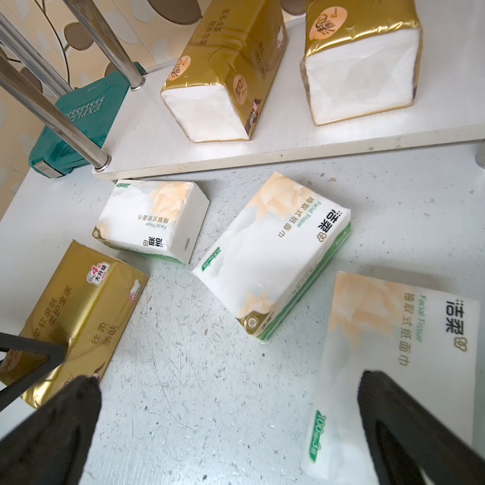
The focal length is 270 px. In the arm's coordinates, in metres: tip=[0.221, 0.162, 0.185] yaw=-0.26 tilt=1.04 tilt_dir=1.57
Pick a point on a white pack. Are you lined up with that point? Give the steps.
White pack: pixel (395, 357)
Spot straight below the gripper: (307, 401)
Error right in the picture ≈ 0.070 m
Error up in the picture ≈ 0.024 m
Picture right, in the arm's axes = (cos(yaw), sin(yaw)) = (cos(-0.26), sin(-0.26)) = (0.966, -0.257)
Picture up, in the arm's axes = (-sin(yaw), cos(yaw)) = (0.257, 0.966)
Move = error right · picture right + error up · picture up = 0.070 · (0.966, -0.257) + 0.024 · (0.257, 0.966) = (0.074, 0.005) m
New position = tip + move = (0.221, 0.162) + (0.074, 0.005) = (0.295, 0.167) m
Distance to move = √(0.074² + 0.005²) = 0.074 m
Lined up (within 0.02 m)? 0.074 ≥ 0.02, so no
